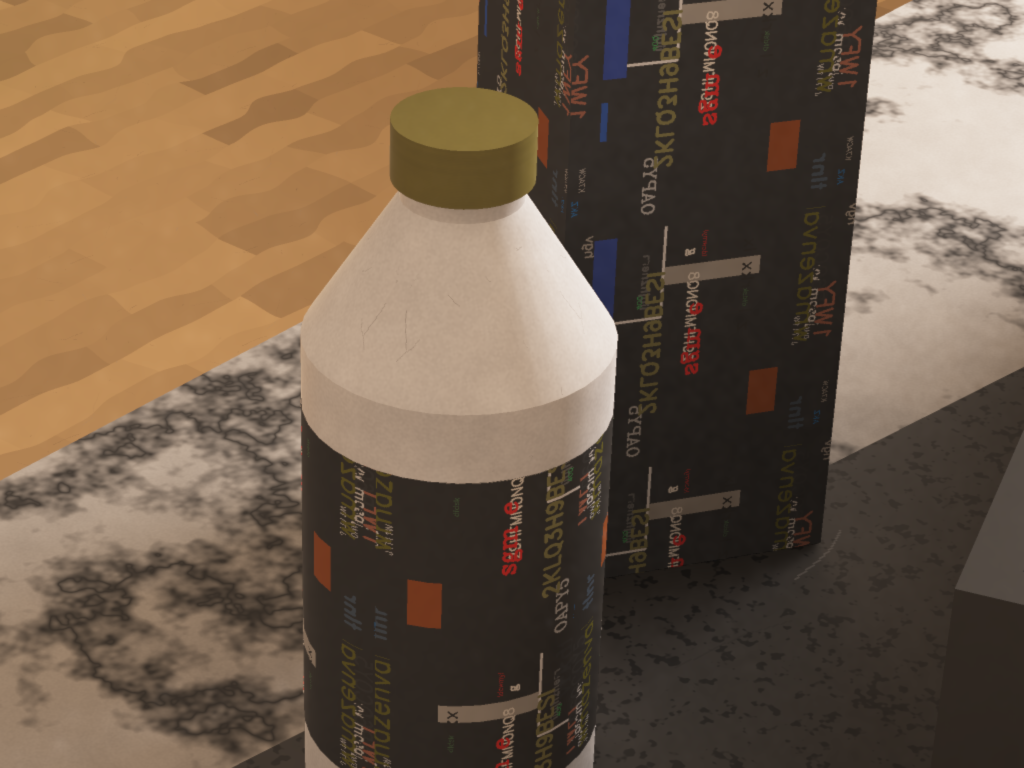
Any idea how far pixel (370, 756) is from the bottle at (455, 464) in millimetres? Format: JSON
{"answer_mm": 81}
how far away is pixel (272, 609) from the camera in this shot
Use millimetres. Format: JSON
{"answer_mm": 697}
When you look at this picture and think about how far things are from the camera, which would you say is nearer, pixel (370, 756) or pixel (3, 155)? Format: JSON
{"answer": "pixel (370, 756)"}
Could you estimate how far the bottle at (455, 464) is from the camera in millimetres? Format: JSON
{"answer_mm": 567}
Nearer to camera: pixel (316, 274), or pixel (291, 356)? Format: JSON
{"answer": "pixel (291, 356)"}
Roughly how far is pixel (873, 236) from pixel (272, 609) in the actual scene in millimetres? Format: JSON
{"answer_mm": 272}
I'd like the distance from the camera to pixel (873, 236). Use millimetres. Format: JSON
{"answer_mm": 879}
